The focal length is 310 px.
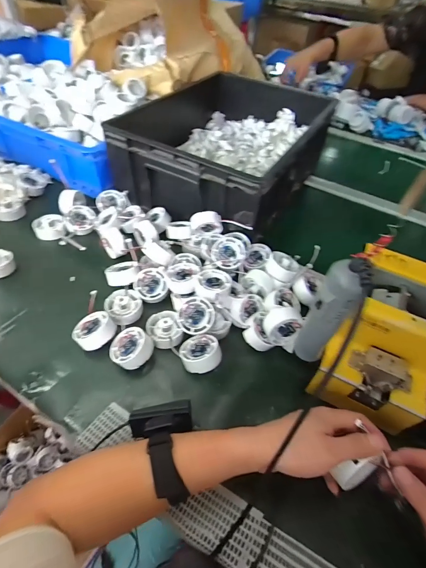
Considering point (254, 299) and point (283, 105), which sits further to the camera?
point (283, 105)

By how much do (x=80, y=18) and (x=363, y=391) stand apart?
6.914ft

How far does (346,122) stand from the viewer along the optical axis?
103.3cm

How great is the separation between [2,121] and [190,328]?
2.083 ft

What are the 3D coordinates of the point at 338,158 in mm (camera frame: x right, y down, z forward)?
(528, -526, 1280)

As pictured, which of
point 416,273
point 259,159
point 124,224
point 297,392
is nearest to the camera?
point 416,273

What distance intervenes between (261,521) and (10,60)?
1393 mm

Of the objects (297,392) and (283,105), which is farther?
(283,105)

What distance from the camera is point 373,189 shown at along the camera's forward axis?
3.580 feet

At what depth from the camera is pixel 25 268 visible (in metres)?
0.566

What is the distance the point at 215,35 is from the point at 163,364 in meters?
0.954

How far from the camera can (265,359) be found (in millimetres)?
476

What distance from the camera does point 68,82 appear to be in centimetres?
68.8

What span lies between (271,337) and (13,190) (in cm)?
61.5

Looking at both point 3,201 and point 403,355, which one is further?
point 3,201

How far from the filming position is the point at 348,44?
43.18 inches

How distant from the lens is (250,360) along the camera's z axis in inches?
18.47

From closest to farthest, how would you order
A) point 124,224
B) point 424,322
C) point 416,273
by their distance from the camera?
point 424,322, point 416,273, point 124,224

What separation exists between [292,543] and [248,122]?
0.898 metres

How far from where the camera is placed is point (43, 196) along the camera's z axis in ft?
2.309

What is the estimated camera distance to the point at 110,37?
2.885 feet

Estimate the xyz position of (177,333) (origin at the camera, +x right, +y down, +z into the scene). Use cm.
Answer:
(-5.3, 7.4, 47.0)

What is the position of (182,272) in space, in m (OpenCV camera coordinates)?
(-0.050, -0.019, 0.512)
